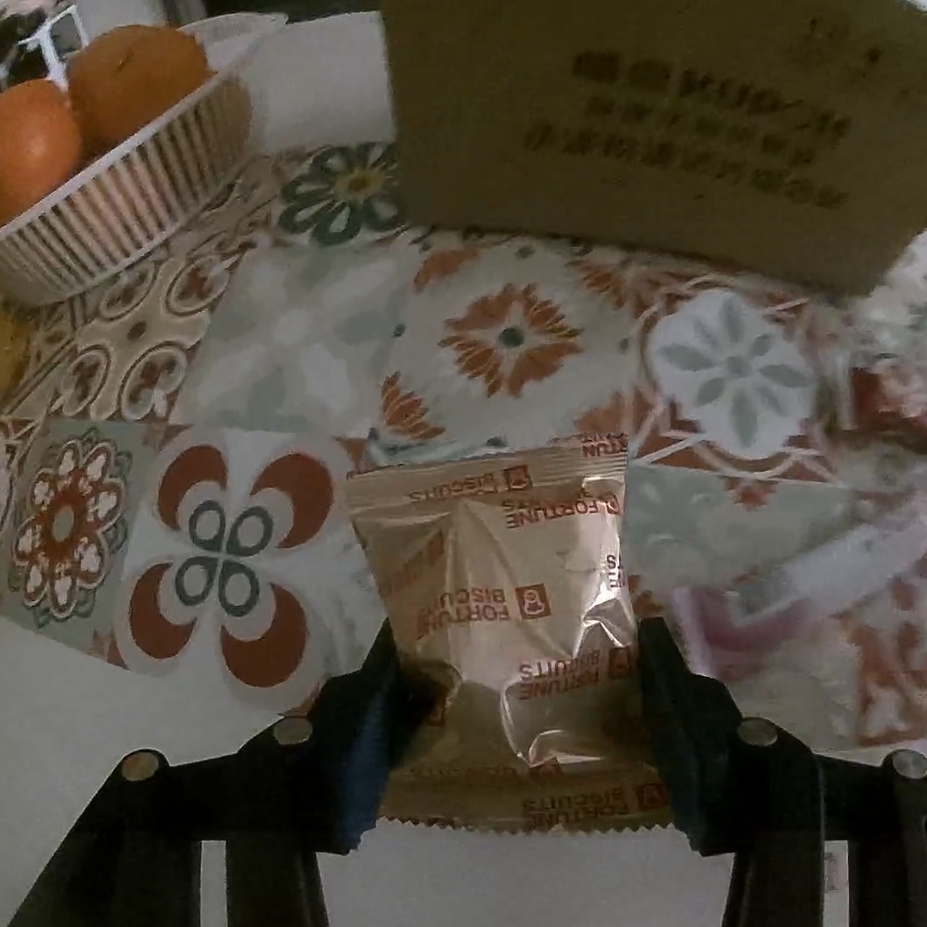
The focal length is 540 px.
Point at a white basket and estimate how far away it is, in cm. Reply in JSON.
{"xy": [127, 201], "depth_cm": 18.5}
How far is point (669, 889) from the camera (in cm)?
13.4
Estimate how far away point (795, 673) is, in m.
0.160
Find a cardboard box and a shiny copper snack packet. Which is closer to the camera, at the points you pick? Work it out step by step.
Cardboard box: at (600, 70), depth ~ 14.0 cm
Shiny copper snack packet: at (493, 557), depth ~ 10.4 cm
Comparison: 10.4 < 14.0
Closer to the camera: shiny copper snack packet
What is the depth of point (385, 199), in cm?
23.6
